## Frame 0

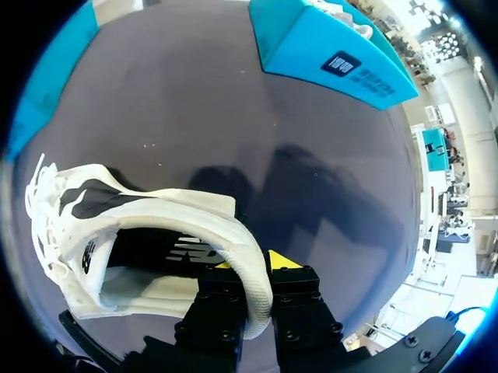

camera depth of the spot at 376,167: 290 millimeters
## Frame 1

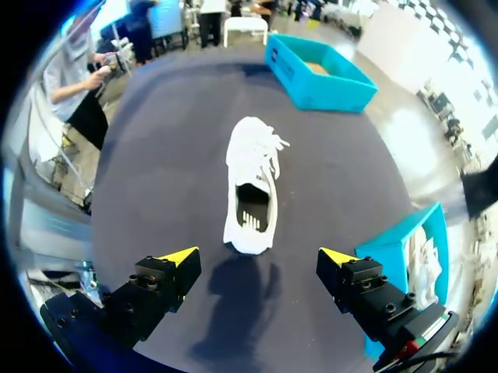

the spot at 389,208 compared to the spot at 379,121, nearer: the spot at 389,208
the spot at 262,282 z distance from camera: 279 millimeters
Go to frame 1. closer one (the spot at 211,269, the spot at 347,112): the spot at 211,269
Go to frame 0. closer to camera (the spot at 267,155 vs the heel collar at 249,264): the heel collar at 249,264
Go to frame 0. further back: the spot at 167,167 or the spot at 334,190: the spot at 334,190
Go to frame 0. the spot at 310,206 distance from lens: 225 millimeters
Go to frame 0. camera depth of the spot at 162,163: 163 millimeters
